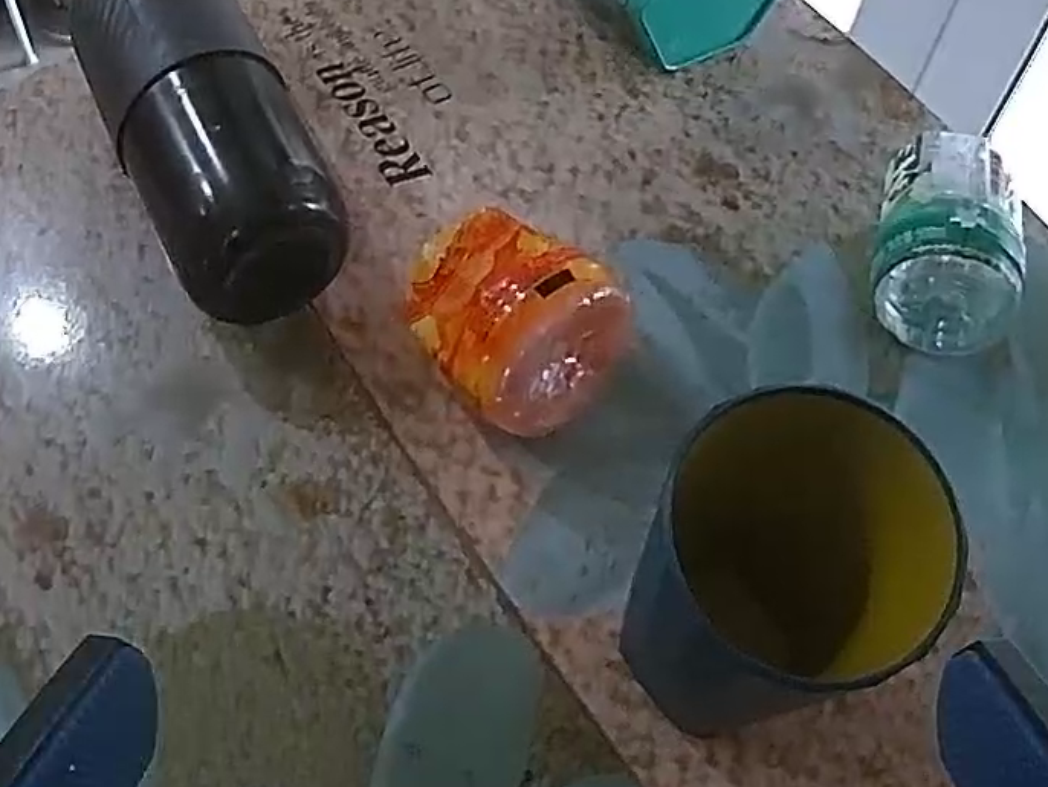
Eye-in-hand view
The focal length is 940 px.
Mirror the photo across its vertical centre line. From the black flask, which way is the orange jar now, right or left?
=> left
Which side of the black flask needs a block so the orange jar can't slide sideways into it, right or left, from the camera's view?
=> right
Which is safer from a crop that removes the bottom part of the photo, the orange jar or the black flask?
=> the black flask
